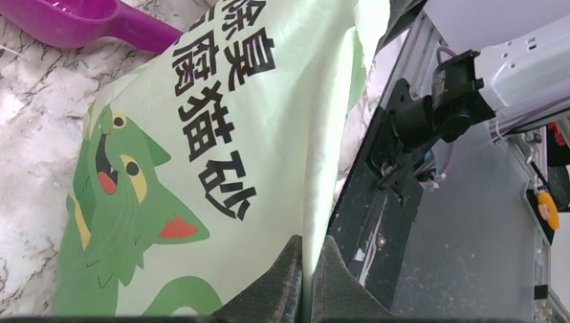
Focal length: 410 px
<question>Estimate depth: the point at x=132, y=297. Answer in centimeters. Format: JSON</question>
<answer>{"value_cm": 19.6}</answer>
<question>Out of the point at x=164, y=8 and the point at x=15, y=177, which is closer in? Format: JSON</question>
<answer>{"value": "point at x=15, y=177"}</answer>
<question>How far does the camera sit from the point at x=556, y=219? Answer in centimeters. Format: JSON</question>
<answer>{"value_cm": 87.7}</answer>
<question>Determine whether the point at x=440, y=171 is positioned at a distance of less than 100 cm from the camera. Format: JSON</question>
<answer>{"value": true}</answer>
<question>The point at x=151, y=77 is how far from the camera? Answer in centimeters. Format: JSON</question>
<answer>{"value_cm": 21.8}</answer>
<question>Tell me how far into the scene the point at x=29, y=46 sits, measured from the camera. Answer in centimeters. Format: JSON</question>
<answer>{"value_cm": 32.3}</answer>
